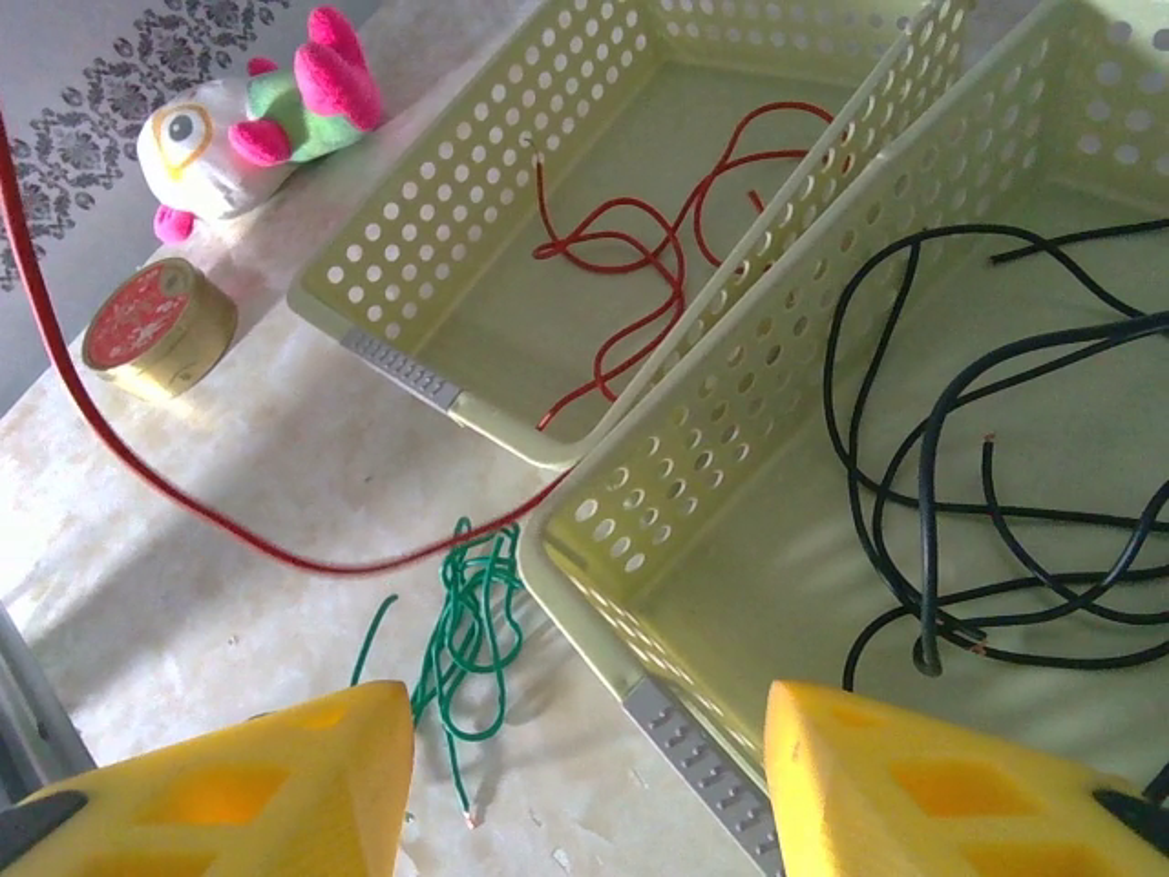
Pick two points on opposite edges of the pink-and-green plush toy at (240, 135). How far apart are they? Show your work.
Actual size ~ 18.7 cm
Edges: (153, 191), (364, 57)
Size in pixels = sqrt((364 - 153)**2 + (191 - 57)**2) = 250 px
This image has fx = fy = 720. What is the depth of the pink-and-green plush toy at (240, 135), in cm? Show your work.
Distance = focal length * actual size / size in pixels = 720 * 18.7 / 250 = 53.9 cm
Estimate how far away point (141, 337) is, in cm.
47.0
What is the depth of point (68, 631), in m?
0.417
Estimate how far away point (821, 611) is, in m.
0.262
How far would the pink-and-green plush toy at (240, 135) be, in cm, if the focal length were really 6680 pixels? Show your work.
Distance = focal length * actual size / size in pixels = 6680 * 18.7 / 250 = 499.7 cm
